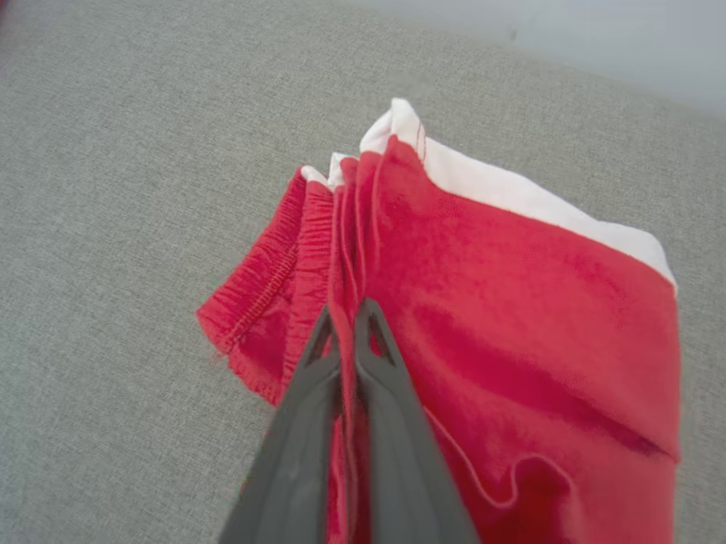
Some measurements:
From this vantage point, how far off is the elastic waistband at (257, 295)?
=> 5.9 in.
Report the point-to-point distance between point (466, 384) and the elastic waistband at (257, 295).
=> 3.5 in.
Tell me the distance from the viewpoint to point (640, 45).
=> 12.9 in.
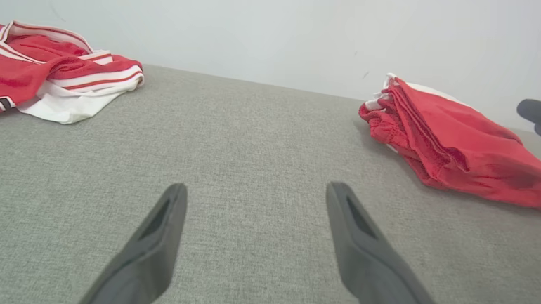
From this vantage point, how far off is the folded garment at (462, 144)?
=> 12.5 in.
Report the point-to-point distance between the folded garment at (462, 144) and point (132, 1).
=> 22.9 in.
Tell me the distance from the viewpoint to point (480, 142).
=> 12.8 in.
